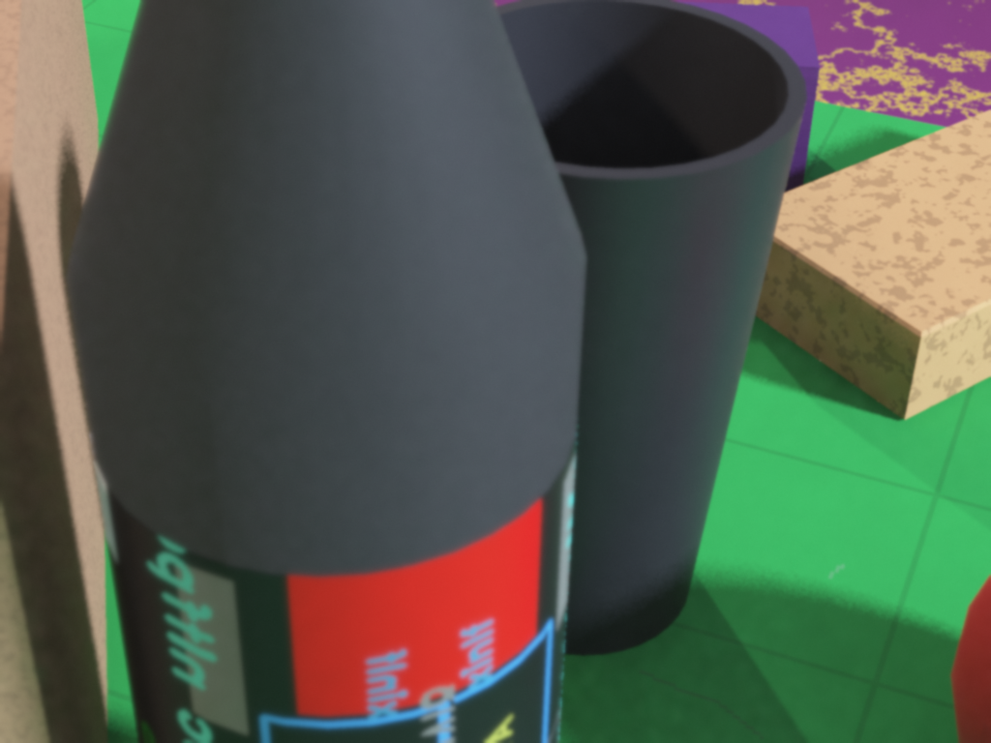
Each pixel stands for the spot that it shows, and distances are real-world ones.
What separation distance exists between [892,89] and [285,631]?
6.341 feet

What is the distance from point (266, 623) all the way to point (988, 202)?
284 millimetres

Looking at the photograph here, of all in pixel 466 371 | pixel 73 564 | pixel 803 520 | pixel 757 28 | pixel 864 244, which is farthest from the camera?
pixel 757 28

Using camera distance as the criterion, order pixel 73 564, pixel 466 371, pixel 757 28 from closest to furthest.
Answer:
pixel 466 371
pixel 73 564
pixel 757 28

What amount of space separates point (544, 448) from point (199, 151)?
0.176ft

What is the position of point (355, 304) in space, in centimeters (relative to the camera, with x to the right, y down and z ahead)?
(-1.4, -0.7, 17.9)

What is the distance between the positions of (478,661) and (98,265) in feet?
0.216

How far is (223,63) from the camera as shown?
173 millimetres

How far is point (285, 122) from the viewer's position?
0.567 feet

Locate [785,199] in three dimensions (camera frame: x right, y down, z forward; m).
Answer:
(0.071, -0.042, 0.433)

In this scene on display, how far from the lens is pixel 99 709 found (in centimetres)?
31.3

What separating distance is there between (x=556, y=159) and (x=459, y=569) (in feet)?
0.481

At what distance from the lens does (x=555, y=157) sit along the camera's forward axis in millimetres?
332

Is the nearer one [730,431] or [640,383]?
[640,383]

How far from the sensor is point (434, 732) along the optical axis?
21.6 centimetres

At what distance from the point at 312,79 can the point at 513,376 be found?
40 millimetres

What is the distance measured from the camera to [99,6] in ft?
1.864

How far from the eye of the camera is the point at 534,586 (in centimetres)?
21.5

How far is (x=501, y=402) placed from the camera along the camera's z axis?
7.52 inches

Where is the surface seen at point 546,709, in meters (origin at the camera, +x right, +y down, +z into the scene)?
(0.007, 0.045, 0.235)

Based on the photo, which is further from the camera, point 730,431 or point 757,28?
point 757,28

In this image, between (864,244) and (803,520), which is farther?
(864,244)

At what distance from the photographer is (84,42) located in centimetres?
48.1
